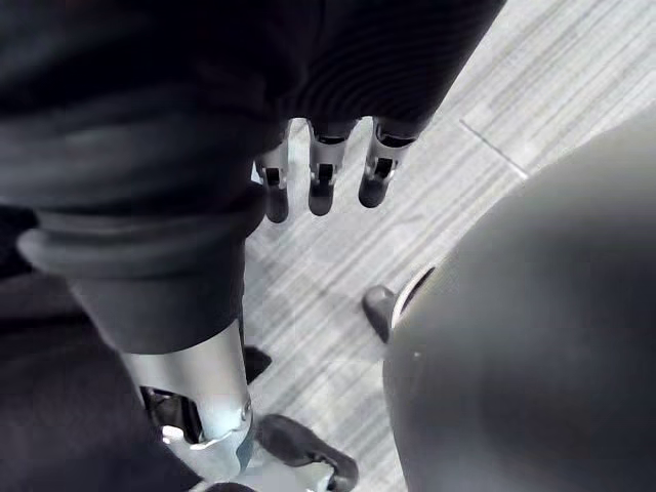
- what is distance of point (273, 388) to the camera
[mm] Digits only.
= 581
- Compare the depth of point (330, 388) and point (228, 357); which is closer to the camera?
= point (228, 357)
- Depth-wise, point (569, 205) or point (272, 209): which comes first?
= point (569, 205)
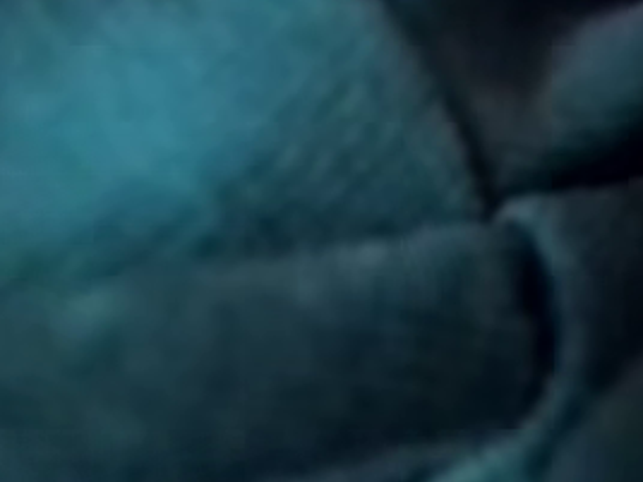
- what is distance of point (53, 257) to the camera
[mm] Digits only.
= 70
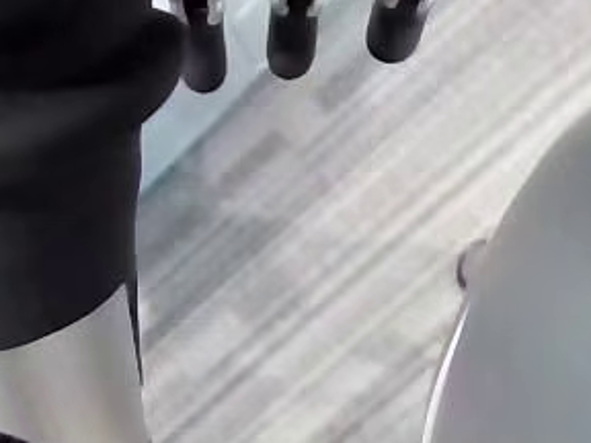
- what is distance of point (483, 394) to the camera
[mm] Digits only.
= 113
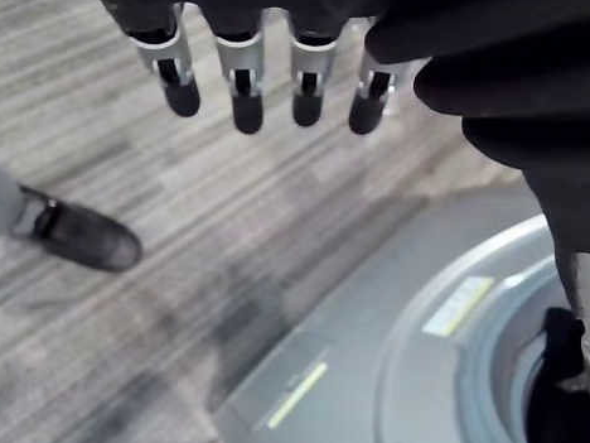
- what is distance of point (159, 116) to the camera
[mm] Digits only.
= 537
